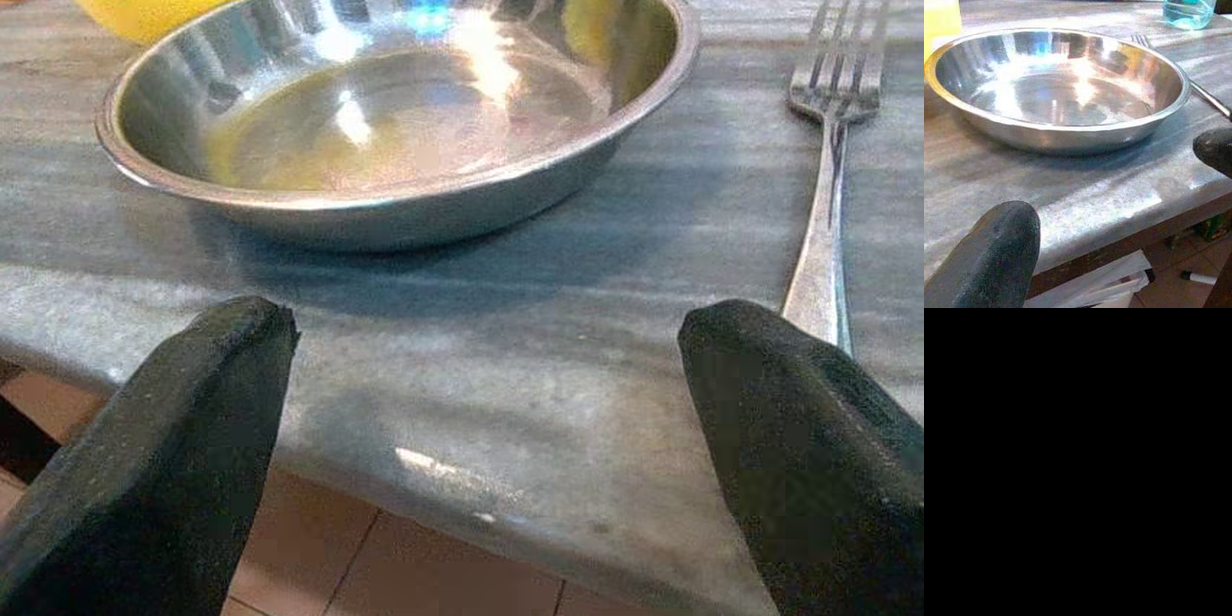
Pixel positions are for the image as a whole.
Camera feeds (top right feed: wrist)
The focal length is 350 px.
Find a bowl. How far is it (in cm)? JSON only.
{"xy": [1056, 86], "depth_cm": 26.3}
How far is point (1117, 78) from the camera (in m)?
0.28
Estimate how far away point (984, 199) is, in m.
0.17
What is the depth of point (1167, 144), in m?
0.23
